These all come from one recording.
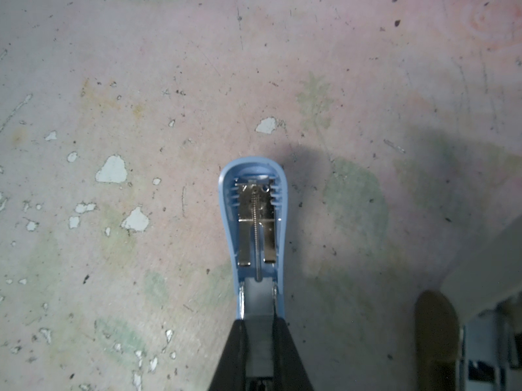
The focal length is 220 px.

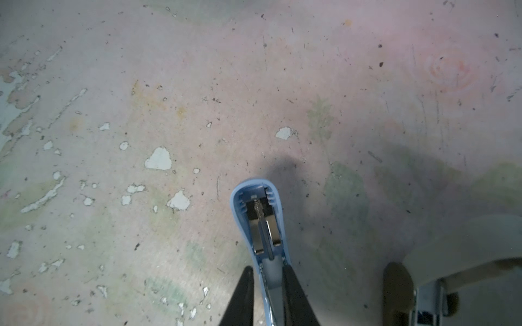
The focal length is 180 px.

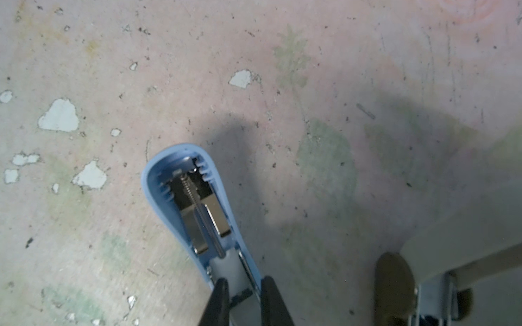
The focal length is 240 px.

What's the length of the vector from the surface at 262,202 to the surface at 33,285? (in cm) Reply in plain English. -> It's about 12.4 cm.
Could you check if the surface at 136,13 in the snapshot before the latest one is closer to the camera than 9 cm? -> no
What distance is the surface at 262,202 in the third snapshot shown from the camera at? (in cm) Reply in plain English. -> It's roughly 12.9 cm from the lens.
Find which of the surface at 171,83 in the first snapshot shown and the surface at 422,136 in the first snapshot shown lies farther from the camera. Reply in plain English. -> Looks like the surface at 171,83 in the first snapshot shown.
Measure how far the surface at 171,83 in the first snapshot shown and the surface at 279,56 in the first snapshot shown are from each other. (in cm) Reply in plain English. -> Roughly 7.1 cm in a straight line.
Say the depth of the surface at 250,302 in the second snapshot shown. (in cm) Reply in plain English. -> Close to 7.3 cm.
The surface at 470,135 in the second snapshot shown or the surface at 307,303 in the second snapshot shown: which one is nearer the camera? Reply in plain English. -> Going with the surface at 307,303 in the second snapshot shown.
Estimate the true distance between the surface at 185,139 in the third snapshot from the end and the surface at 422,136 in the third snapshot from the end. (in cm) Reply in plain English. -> 13.5 cm
